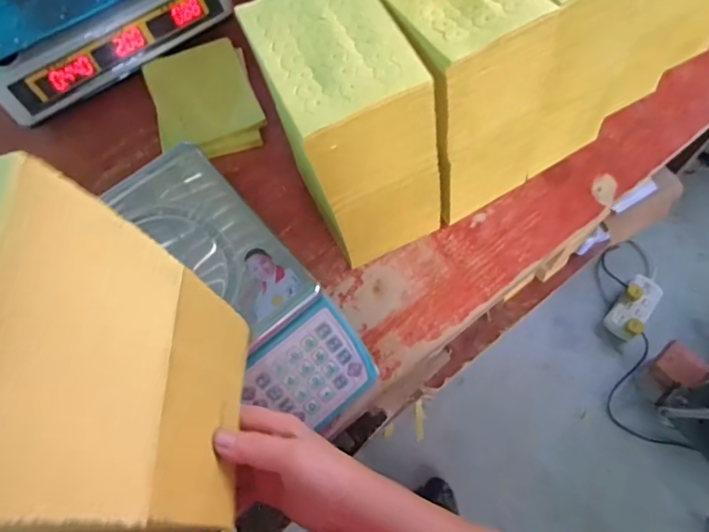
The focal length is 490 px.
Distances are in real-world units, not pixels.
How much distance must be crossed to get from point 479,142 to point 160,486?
405 millimetres

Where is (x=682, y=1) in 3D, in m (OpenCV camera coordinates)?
(0.372, -0.300, 0.530)

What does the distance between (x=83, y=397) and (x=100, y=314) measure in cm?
4.4

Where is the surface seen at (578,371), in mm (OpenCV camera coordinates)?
(635, 297, 1333)

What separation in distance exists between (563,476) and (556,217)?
98.4cm

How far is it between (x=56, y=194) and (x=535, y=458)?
1334 millimetres

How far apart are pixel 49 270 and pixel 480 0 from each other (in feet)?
1.268

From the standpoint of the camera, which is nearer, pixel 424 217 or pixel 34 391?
pixel 34 391

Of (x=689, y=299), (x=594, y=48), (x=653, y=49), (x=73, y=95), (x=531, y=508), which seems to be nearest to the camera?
(x=594, y=48)

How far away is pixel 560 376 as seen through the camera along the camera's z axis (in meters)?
1.333

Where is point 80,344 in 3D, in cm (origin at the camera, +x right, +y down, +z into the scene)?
(-13.8, 4.0, 26.5)

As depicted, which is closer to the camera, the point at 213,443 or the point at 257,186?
the point at 213,443

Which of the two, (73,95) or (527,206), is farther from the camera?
(73,95)

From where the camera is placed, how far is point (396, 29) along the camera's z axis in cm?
41.9

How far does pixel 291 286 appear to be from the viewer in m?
0.472

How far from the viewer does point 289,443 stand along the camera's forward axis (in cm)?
37.6

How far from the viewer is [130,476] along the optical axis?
27.9 centimetres

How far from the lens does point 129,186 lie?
1.651 feet

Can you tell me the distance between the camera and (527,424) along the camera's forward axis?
4.322ft

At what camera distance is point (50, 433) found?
24.4cm

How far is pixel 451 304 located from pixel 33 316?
0.405 metres

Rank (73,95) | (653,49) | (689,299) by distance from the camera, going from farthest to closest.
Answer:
(689,299) > (73,95) > (653,49)

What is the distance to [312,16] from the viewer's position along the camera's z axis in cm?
43.8
